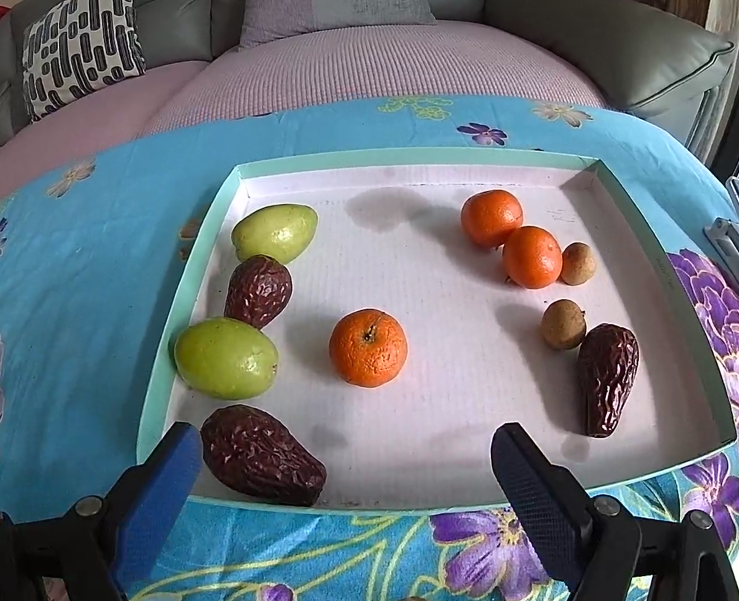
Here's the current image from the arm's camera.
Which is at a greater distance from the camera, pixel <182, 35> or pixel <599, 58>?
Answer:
Pixel <182, 35>.
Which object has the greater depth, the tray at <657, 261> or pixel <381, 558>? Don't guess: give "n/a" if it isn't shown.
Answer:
The tray at <657, 261>.
